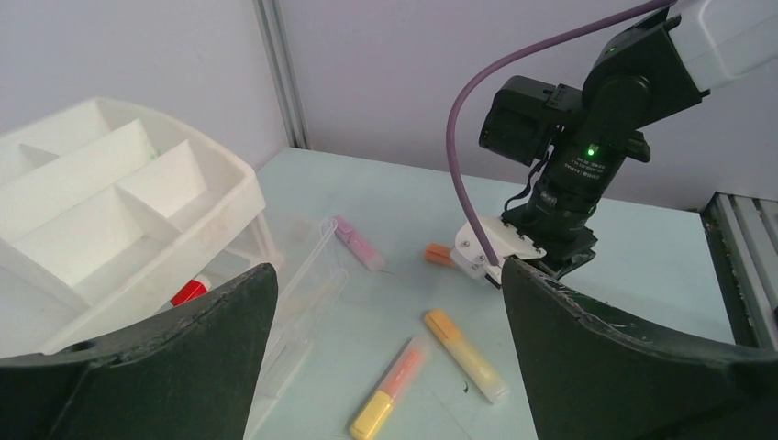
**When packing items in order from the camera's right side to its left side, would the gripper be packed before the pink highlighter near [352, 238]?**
yes

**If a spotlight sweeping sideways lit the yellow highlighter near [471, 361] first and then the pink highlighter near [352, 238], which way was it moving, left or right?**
left

